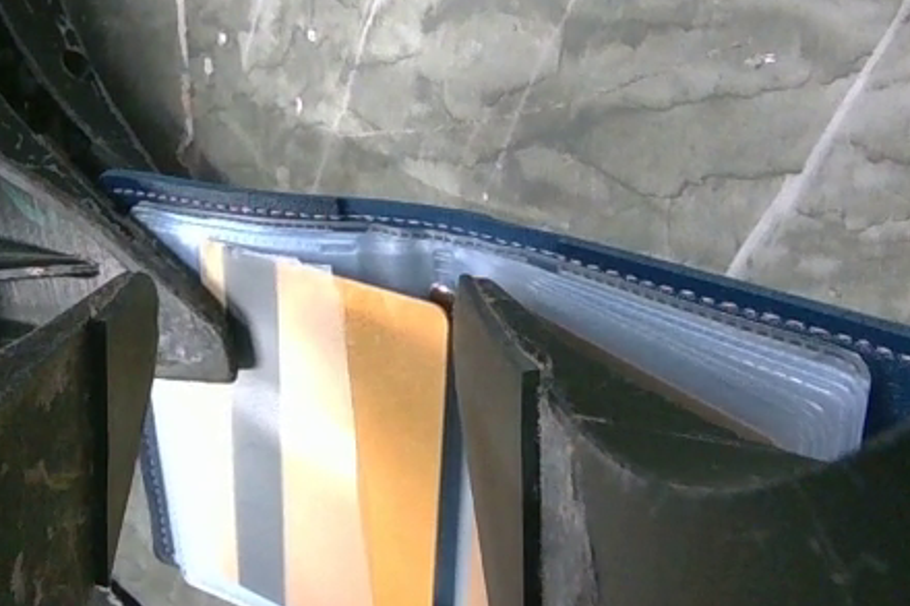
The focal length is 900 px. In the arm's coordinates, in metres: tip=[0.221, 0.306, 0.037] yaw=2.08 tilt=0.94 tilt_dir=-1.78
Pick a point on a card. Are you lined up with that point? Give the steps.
Card: at (294, 317)
Spot straight below the gripper: (368, 275)
Gap right in the image: about -0.014 m
Gap up in the image: about -0.011 m
Image right, in the arm's axes = (cos(yaw), sin(yaw)) = (cos(2.08), sin(2.08)) = (-0.487, 0.873)
Image up, in the arm's axes = (-sin(yaw), cos(yaw)) = (-0.873, -0.487)
Move = gap right * image right + gap up * image up = -0.014 * (-0.487, 0.873) + (-0.011) * (-0.873, -0.487) = (0.016, -0.007) m
Target = tip + move = (0.221, 0.306) + (0.016, -0.007) = (0.237, 0.299) m
Length of the move = sqrt(0.016^2 + (-0.007)^2) = 0.017 m
Lined up (within 0.02 m)? 0.017 < 0.02, so yes
